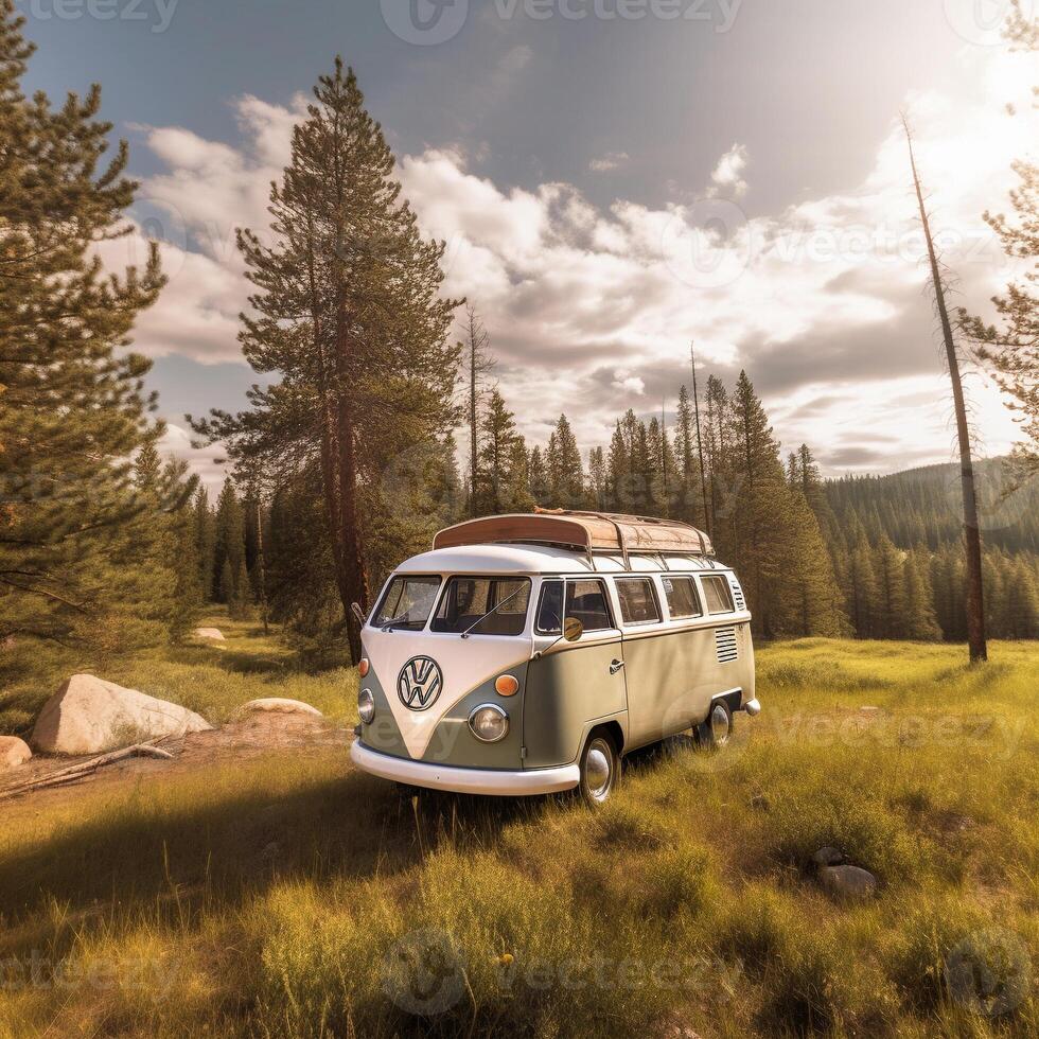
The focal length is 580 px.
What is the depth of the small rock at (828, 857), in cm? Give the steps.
Opposite edges: (812, 860), (843, 854)
Physical size ~ 26.5 cm
Size in the image = sqrt((843 - 812)**2 + (860 - 854)**2) = 32 px
Depth = focal length * physical size / size in the image = 580 * 26.5 / 32 = 480.3 cm
